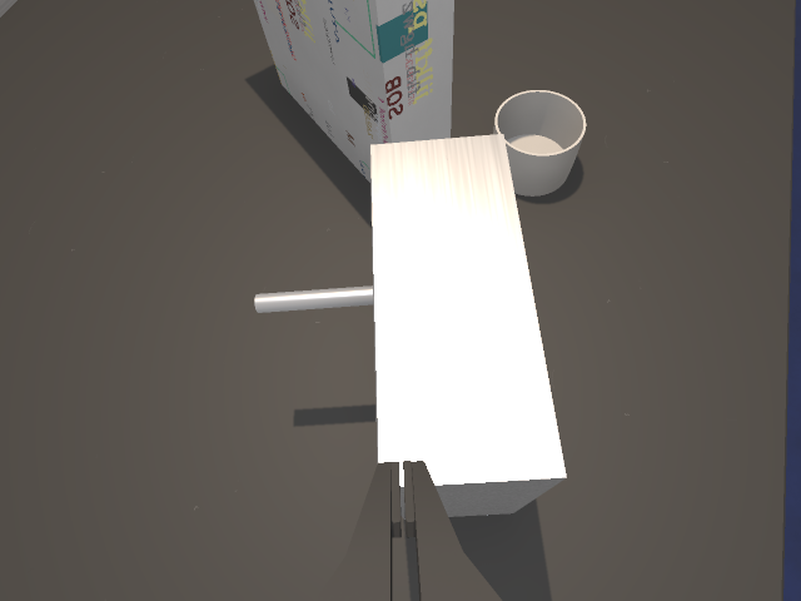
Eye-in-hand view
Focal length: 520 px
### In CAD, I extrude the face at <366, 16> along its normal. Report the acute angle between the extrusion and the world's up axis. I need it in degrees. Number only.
90

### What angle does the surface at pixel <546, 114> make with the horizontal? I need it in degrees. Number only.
89

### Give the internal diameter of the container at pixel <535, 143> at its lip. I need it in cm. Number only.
5.5

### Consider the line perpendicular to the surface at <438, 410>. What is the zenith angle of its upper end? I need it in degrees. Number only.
0

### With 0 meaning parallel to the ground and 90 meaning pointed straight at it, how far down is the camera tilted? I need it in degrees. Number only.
63

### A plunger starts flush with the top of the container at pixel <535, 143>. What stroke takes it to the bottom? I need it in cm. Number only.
3.8

